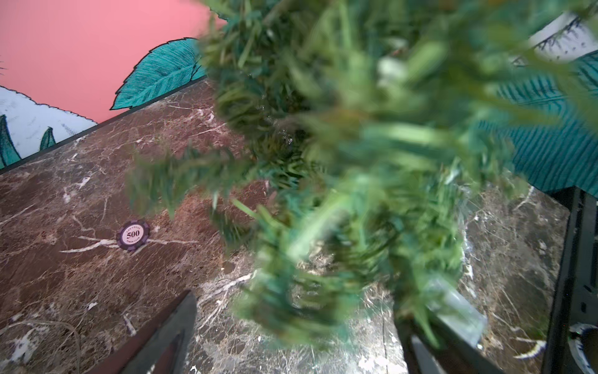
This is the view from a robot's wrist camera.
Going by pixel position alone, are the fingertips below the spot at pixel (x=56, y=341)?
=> no
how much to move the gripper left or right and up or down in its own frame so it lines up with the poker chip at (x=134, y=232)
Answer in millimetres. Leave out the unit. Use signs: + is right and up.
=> [-222, -104]
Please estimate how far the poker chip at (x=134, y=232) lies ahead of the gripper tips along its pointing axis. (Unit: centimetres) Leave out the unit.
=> 16.8
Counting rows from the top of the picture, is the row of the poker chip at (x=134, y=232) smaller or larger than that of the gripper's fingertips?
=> smaller
